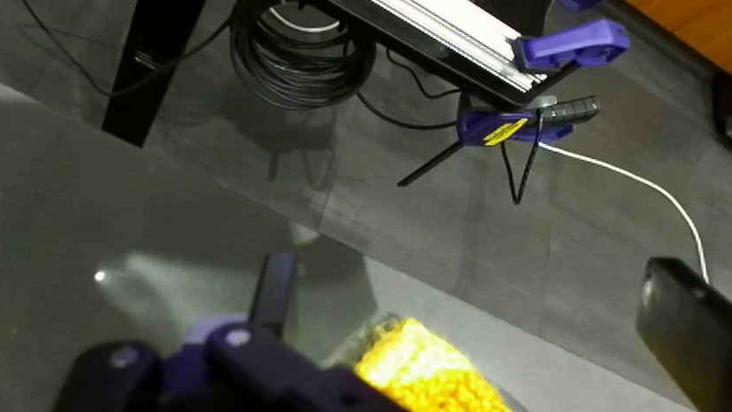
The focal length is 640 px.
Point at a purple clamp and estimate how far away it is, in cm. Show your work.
Position in the image: (593, 42)
Opposite edges: (515, 62), (628, 35)
Apparent size = √((628 − 515)² + (62 − 35)²) = 116 px
Actual size ≈ 8.2 cm
Distance = focal length × actual size ÷ apparent size = 640 × 8.2 ÷ 116 = 45.2 cm
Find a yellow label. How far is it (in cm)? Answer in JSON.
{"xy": [507, 128], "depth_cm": 58.4}
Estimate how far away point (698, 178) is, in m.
2.037
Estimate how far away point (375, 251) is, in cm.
139.4
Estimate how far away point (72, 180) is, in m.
0.251
